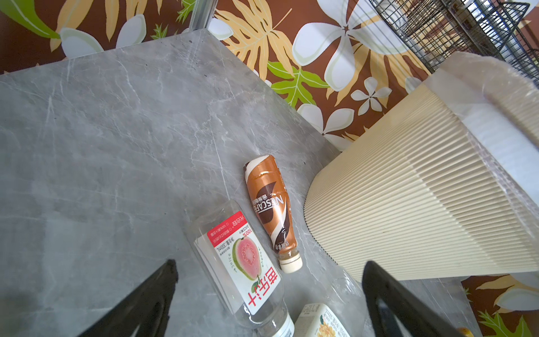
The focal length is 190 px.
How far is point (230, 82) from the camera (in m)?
0.455
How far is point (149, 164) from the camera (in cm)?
25.1
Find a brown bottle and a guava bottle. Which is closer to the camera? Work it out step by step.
Brown bottle: pixel (270, 200), depth ≈ 27.3 cm
Guava bottle: pixel (242, 271), depth ≈ 20.3 cm
Depths: 20.3 < 27.3
Answer: guava bottle
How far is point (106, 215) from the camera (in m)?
0.199
